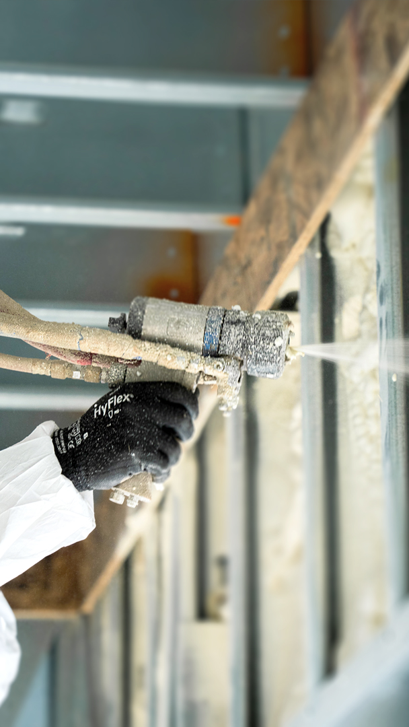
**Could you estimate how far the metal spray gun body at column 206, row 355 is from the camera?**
Estimated at 888 millimetres.

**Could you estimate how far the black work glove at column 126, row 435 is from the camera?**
Estimated at 895 millimetres.

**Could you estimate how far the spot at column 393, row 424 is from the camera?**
Estimated at 1008 millimetres.

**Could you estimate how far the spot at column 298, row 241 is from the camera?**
Estimated at 1082 millimetres.

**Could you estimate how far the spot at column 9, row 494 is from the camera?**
Estimated at 898 millimetres.

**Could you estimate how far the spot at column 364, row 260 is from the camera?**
Estimated at 1068 millimetres.

